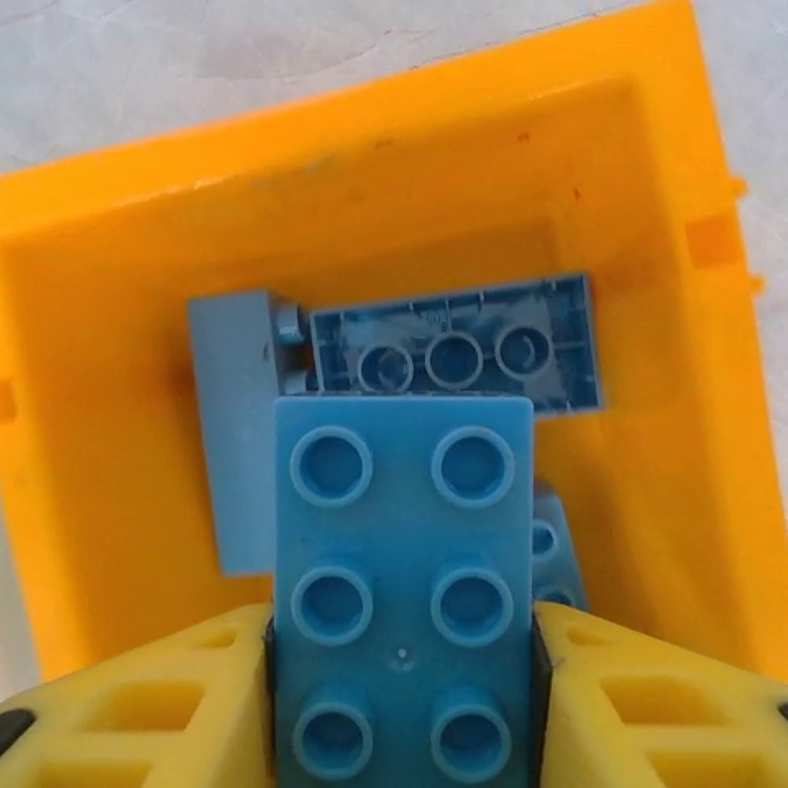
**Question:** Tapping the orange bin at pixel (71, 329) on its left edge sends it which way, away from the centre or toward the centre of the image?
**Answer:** toward the centre

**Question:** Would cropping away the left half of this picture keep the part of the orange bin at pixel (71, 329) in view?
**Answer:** no

